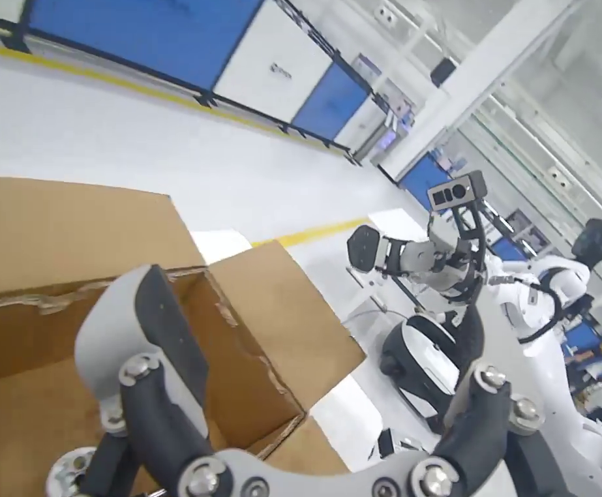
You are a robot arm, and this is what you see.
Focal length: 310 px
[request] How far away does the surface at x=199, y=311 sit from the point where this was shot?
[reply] 0.42 m, roughly.
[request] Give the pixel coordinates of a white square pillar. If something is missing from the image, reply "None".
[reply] x=484, y=60
